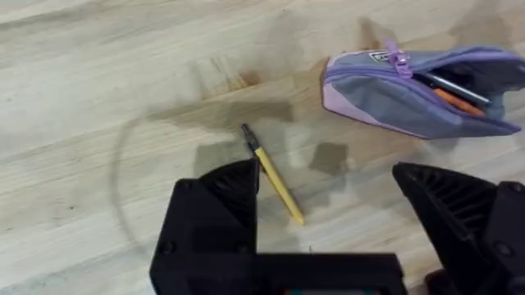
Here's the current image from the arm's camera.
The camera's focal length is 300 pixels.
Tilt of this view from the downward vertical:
9°
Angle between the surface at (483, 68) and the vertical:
3°
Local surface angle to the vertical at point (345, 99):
21°
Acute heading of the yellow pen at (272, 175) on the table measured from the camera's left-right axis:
59°
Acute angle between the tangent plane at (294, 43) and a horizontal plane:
0°
